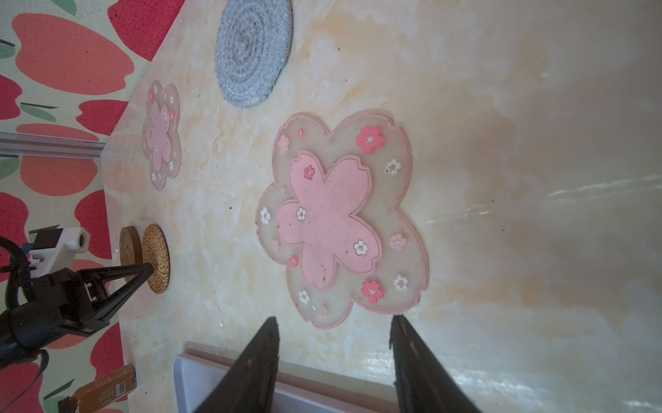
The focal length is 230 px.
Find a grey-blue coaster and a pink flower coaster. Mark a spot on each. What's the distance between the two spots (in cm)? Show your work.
Grey-blue coaster: pixel (253, 42), depth ≈ 20.3 cm
Pink flower coaster: pixel (350, 251), depth ≈ 16.0 cm
Difference across the image ≈ 18.2 cm
Depth difference = 20.3 - 16.0 = 4.3 cm
Total distance = √(difference across the image² + depth difference²) = √(18.2² + 4.3²) = 18.7 cm
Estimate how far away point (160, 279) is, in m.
0.37
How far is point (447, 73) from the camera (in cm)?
12.1
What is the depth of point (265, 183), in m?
0.21
